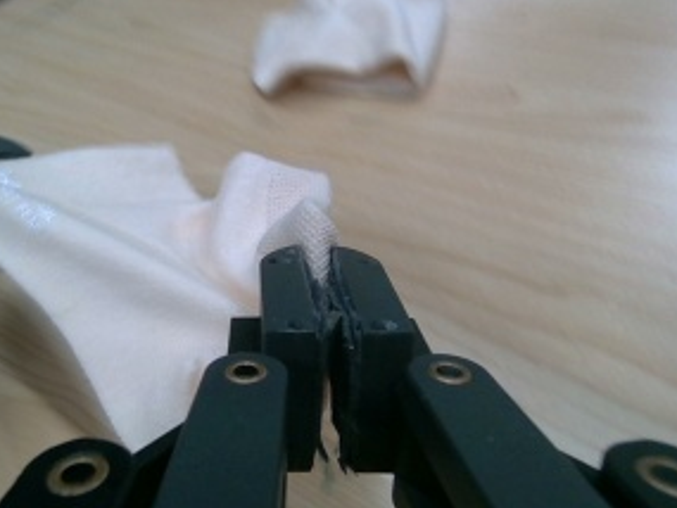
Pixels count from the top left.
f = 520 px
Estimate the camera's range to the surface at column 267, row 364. 0.070 m.
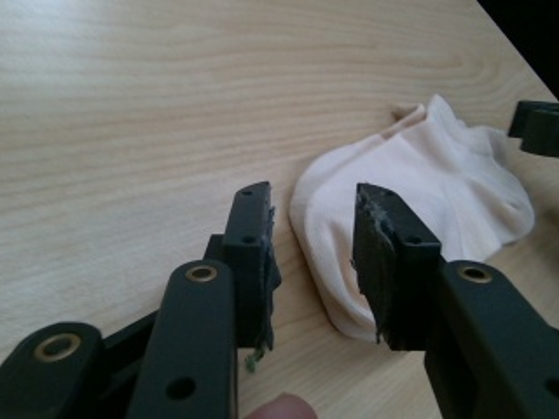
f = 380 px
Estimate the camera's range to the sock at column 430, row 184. 0.196 m.
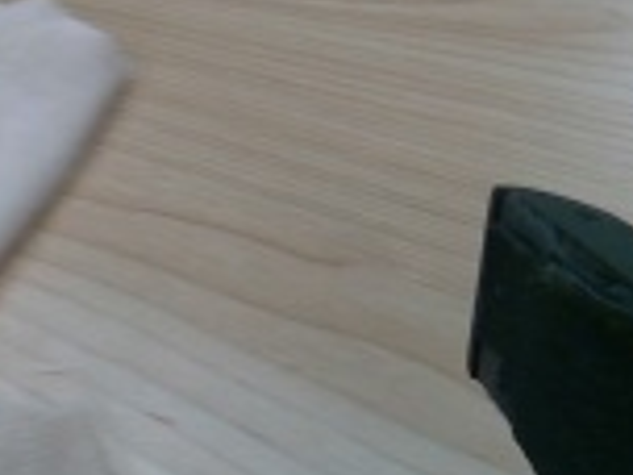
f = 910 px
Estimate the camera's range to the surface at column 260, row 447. 0.172 m.
